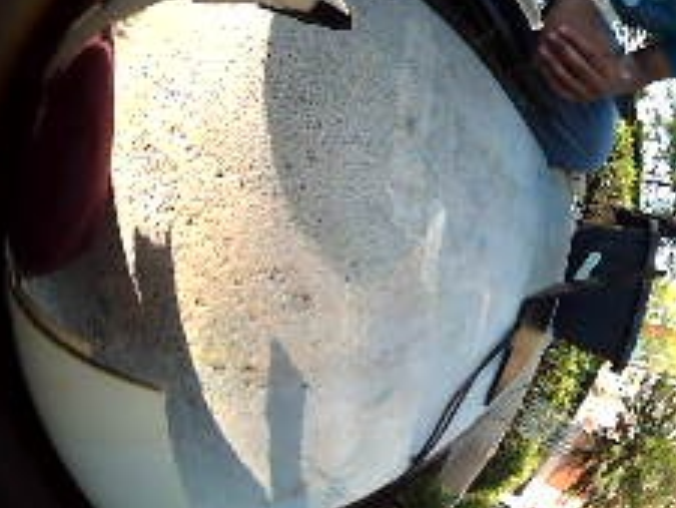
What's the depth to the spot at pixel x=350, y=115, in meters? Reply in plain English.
Measured from the camera, the spot at pixel x=350, y=115 is 0.12 m away.
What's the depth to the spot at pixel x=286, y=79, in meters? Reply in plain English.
Measured from the camera, the spot at pixel x=286, y=79 is 0.10 m away.
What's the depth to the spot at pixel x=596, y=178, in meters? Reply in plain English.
Measured from the camera, the spot at pixel x=596, y=178 is 2.06 m away.
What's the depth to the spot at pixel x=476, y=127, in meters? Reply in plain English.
Measured from the camera, the spot at pixel x=476, y=127 is 0.17 m away.
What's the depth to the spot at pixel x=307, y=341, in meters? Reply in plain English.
Measured from the camera, the spot at pixel x=307, y=341 is 0.14 m away.
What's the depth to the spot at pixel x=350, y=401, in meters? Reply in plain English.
Measured from the camera, the spot at pixel x=350, y=401 is 0.17 m away.
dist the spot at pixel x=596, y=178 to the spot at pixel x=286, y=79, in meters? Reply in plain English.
The direct distance between the spot at pixel x=596, y=178 and the spot at pixel x=286, y=79 works out to 4.99 m.
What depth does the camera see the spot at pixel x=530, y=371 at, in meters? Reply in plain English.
From the viewpoint of this photo, the spot at pixel x=530, y=371 is 2.32 m away.
